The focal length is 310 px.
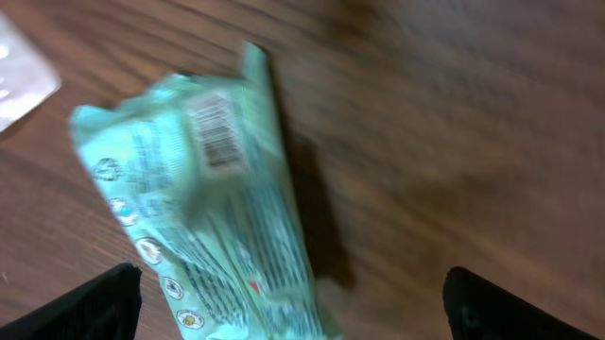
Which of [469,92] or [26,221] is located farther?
[26,221]

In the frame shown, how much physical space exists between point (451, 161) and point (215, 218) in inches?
3.61

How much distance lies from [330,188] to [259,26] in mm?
68

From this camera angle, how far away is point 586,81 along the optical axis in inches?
3.90

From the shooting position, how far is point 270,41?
0.11m

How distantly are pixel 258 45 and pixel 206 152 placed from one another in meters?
0.04

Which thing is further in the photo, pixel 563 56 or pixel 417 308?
pixel 417 308

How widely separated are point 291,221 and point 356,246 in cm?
3.8

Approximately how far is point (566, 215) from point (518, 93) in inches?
2.10

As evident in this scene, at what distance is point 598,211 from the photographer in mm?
114

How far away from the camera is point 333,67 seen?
11.0 cm

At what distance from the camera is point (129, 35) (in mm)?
118

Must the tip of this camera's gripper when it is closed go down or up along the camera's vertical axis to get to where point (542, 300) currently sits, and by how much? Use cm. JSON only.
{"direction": "down", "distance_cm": 2.3}

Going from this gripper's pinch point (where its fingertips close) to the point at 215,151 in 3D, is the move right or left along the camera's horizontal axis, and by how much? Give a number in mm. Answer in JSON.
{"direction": "left", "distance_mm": 30}

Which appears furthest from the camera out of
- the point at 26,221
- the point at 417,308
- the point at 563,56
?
the point at 26,221

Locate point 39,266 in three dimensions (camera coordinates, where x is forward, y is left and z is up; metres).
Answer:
(0.178, 0.153, -0.058)

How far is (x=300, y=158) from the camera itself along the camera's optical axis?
125 millimetres

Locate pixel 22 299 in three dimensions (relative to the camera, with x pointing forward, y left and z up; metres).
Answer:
(0.193, 0.176, -0.083)

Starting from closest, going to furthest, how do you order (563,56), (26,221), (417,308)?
(563,56) → (417,308) → (26,221)

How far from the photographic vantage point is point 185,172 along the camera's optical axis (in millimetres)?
112

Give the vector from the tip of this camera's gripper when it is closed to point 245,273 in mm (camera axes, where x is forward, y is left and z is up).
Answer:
(24, 21, -6)

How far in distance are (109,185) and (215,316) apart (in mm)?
68

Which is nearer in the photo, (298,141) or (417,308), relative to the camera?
(298,141)

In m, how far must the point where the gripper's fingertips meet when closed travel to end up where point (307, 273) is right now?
0.03

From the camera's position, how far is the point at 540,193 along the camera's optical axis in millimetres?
115

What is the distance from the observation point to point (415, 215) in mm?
127

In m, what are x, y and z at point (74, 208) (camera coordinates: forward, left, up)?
(0.156, 0.116, -0.021)
